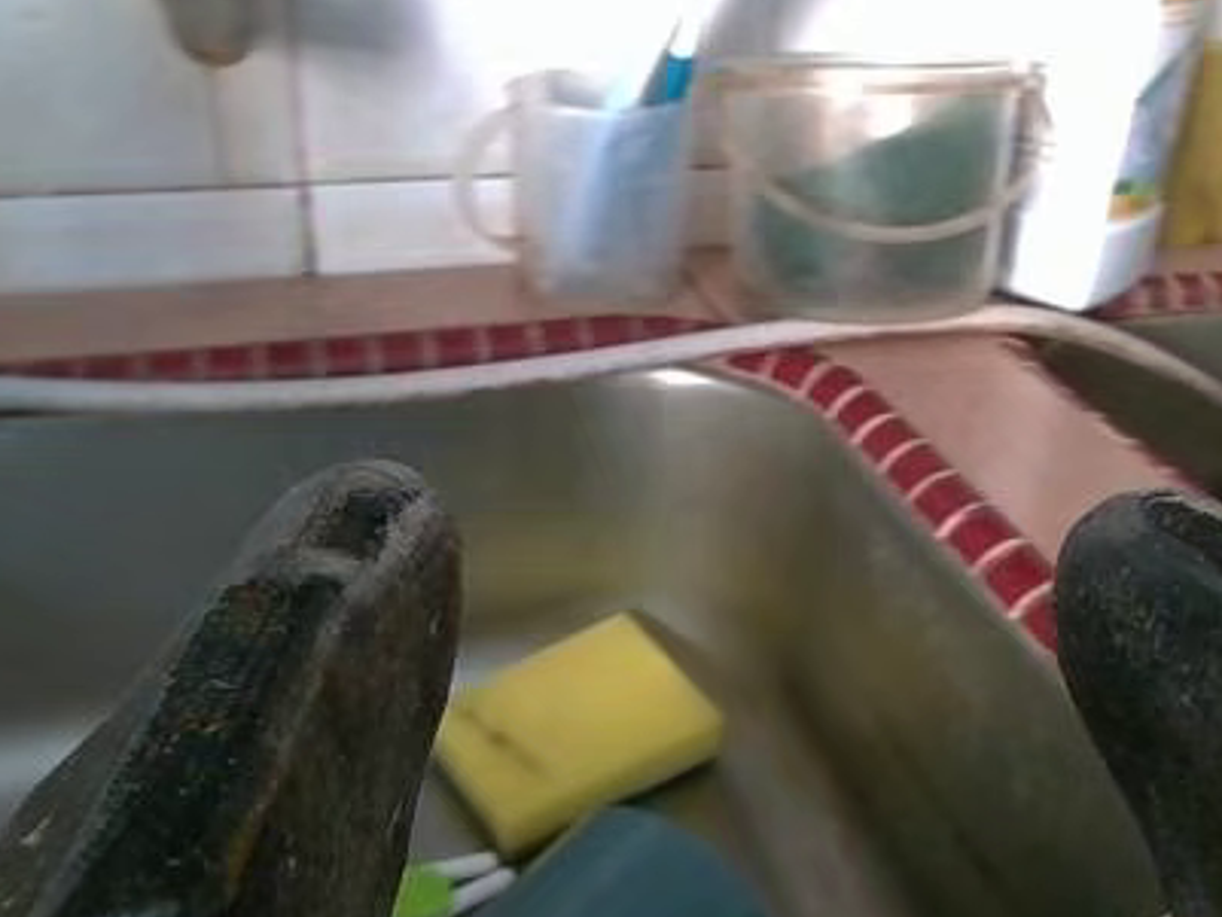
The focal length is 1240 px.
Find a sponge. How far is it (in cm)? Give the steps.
Position in the image: (595, 720)
Edges: (459, 788), (683, 676)
Apparent size = sqrt((683 - 459)^2 + (788 - 676)^2) = 250 px
Physical size ≈ 9.1 cm
Depth = focal length * physical size / apparent size = 1240 * 9.1 / 250 = 45.1 cm
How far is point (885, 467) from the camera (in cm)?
38.8
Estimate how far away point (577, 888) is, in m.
0.33
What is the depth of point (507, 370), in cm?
42.4
